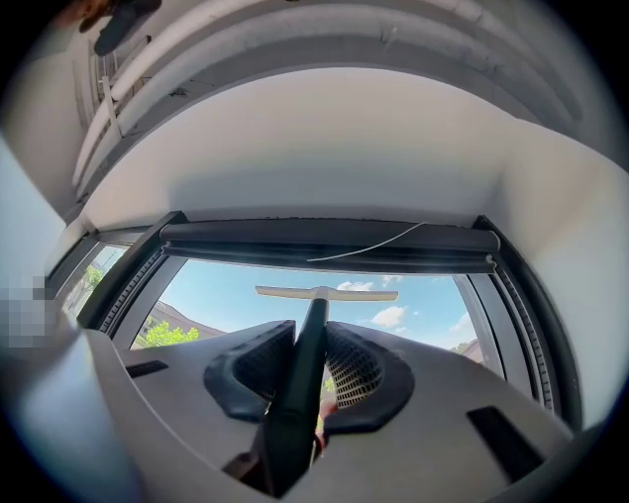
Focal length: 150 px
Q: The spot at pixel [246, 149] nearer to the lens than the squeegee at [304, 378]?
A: no
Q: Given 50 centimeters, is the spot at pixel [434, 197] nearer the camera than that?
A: yes
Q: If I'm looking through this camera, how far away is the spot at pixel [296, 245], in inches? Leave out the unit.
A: 10.1
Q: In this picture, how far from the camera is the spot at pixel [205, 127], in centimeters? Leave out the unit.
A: 22.1
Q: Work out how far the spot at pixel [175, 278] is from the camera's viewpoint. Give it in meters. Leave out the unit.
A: 0.315
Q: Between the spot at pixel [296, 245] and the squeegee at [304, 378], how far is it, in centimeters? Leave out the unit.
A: 20.4
